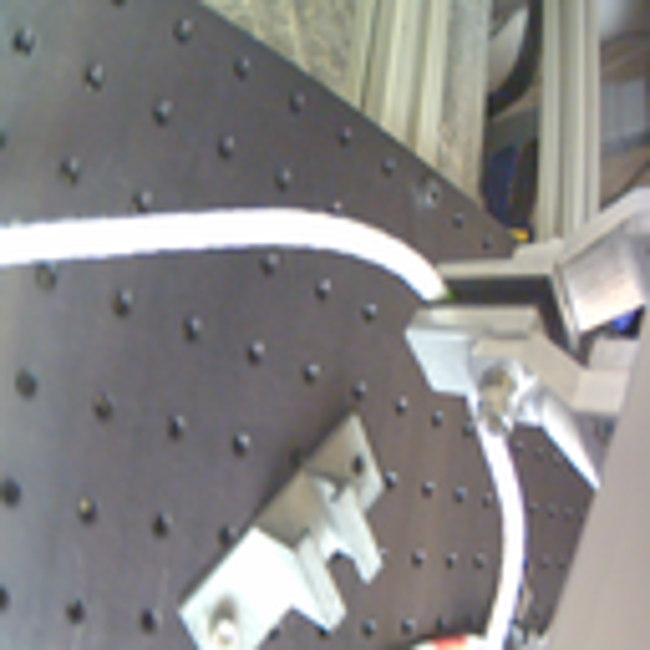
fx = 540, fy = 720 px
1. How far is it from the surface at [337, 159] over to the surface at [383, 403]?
Looks like 3.1 inches.
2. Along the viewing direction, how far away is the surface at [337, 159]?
Estimated at 8.4 inches.
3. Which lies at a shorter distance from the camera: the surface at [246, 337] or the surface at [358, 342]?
The surface at [246, 337] is closest.
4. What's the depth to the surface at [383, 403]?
It's about 9.0 inches away.
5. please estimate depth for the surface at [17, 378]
Somewhere near 5.6 inches.
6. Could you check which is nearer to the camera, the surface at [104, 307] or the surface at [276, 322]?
Closer: the surface at [104, 307]
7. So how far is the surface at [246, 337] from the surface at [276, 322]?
Around 0.5 inches.
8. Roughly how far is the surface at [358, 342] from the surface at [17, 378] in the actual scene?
Roughly 5.1 inches in a straight line.
